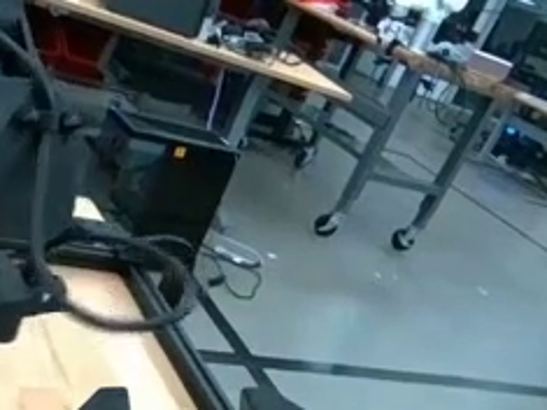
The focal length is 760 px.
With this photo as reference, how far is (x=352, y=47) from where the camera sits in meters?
4.10

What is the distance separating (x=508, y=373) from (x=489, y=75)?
1392 mm

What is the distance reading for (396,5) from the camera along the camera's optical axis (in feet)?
12.20

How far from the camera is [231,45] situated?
328.3 cm

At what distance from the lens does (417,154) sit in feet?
17.14

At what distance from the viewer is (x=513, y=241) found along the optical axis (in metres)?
5.55

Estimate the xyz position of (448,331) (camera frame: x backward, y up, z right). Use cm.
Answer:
(-351.6, -57.2, 75.2)

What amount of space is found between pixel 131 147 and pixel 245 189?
1701 mm

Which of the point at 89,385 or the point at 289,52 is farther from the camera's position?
the point at 289,52

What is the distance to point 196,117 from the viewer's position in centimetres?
352.1

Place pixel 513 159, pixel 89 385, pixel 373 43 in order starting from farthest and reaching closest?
pixel 513 159 > pixel 373 43 > pixel 89 385

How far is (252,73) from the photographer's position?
10.519 ft

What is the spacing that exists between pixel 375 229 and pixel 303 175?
66.0 centimetres

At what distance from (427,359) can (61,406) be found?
2731 mm

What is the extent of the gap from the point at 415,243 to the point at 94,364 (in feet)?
13.29

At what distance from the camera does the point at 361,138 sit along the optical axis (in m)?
4.75

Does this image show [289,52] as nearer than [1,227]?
No

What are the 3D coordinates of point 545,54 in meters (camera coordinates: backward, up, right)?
(-5.650, 0.981, 1.767)

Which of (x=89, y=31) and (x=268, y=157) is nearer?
(x=89, y=31)

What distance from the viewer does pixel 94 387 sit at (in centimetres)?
58.6

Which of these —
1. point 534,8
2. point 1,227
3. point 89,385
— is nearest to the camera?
point 1,227

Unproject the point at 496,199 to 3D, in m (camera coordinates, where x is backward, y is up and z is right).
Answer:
(-6.218, 0.020, 1.646)

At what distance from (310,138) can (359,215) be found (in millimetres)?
719
